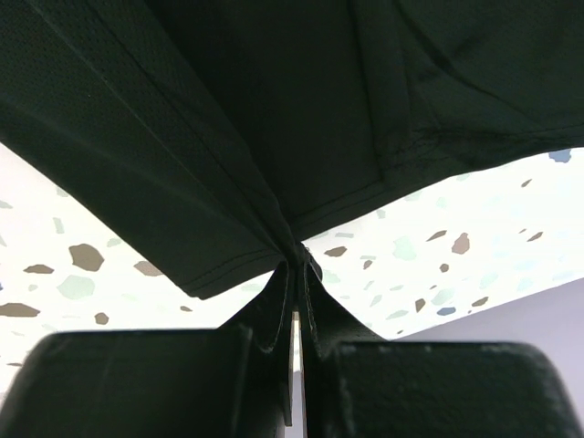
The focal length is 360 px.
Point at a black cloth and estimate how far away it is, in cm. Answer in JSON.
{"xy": [224, 130], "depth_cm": 14.2}
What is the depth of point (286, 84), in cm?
13.6
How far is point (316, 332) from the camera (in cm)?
7.9
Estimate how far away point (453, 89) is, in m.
0.15
